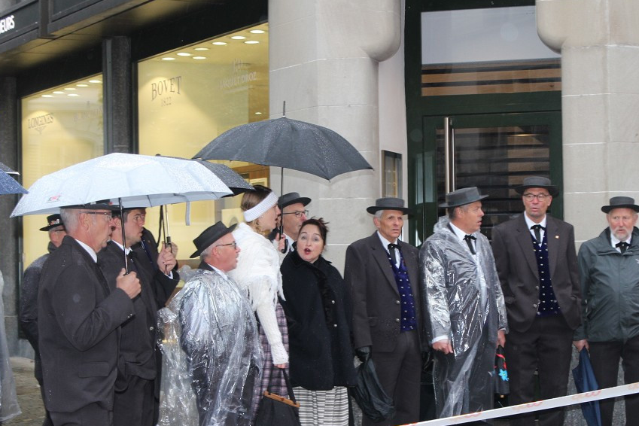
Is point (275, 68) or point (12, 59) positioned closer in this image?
point (275, 68)

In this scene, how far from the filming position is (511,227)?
7647mm

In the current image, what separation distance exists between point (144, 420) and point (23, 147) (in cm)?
1112

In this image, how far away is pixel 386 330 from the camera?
23.6 feet

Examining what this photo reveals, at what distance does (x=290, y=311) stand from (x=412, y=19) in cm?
409

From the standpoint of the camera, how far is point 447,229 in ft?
24.3

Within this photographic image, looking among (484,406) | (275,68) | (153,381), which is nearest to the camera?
(153,381)

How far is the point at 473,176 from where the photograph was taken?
9.91 m

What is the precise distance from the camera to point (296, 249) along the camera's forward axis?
708 cm

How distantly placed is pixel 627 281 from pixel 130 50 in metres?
7.60

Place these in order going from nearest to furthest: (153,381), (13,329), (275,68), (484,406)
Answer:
(153,381)
(484,406)
(275,68)
(13,329)

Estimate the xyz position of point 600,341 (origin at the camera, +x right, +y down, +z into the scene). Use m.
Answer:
(2.20, 1.00, 7.65)

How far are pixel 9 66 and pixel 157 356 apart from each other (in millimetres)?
9735

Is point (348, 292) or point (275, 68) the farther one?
point (275, 68)

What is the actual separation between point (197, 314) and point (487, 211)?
4.70m

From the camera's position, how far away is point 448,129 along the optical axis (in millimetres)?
9890

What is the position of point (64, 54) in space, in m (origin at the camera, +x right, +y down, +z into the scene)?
(-3.61, -2.24, 13.99)

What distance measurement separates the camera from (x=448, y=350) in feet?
23.3

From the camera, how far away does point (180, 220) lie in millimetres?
12313

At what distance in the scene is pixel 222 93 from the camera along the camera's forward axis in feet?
38.0

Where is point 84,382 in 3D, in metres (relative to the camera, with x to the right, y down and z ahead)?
(-1.21, 0.87, 5.05)

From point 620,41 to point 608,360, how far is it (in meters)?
2.70

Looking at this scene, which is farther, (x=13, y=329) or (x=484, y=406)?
(x=13, y=329)
